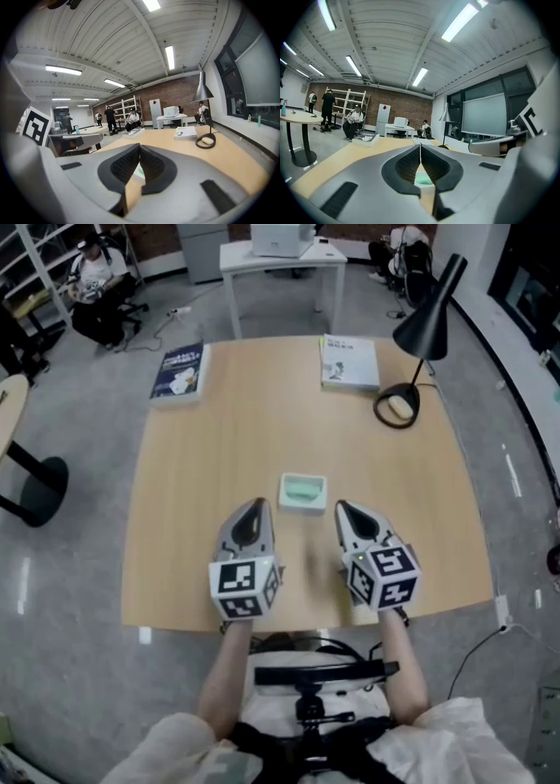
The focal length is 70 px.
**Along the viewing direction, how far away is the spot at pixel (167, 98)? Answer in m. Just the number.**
3.54

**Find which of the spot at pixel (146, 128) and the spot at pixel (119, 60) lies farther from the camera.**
spot at pixel (146, 128)

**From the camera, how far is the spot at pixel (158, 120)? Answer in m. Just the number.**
1.71

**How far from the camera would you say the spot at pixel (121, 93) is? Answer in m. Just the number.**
4.68

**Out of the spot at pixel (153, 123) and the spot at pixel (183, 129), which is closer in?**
spot at pixel (183, 129)

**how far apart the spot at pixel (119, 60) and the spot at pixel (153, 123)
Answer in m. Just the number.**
3.13

